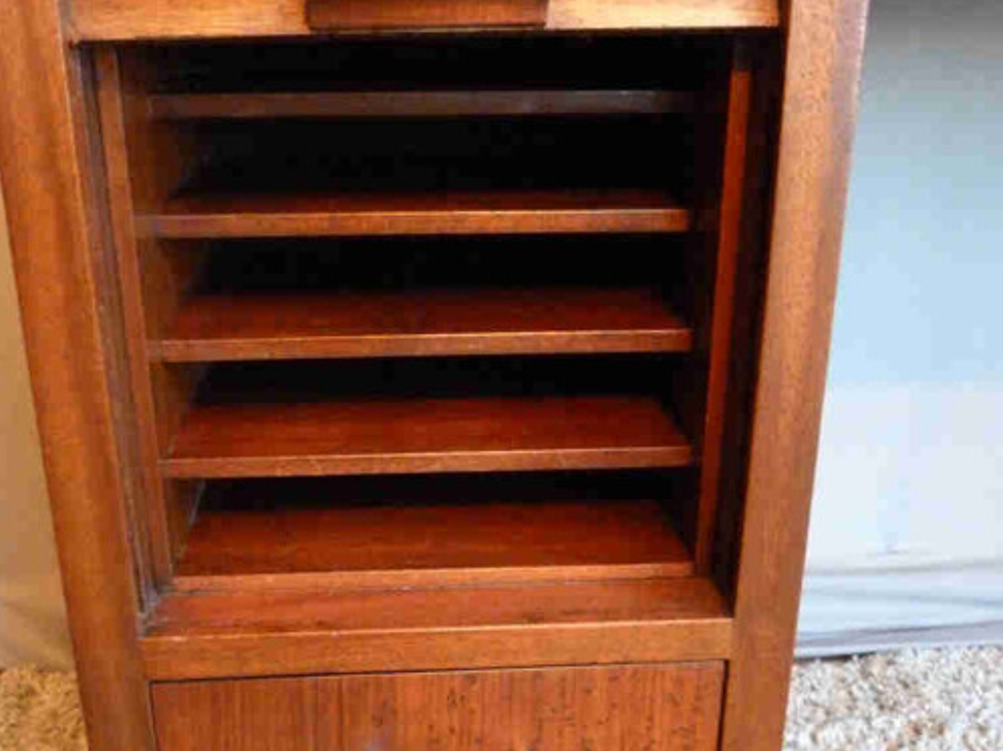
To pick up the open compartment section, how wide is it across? Best guess: 337 mm.
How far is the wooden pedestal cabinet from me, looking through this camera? 675 mm, roughly.
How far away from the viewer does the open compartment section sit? 737 mm or so.
